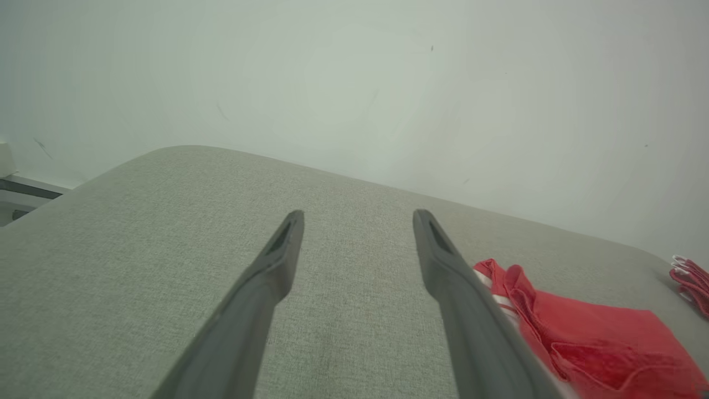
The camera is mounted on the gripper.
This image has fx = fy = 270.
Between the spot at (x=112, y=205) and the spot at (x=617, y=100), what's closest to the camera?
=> spot at (x=112, y=205)
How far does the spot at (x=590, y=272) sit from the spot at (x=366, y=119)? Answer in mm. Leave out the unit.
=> 478
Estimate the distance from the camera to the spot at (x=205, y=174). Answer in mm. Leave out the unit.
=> 377
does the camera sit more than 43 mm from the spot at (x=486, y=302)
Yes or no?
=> yes
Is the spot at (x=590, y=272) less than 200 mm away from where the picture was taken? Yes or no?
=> no
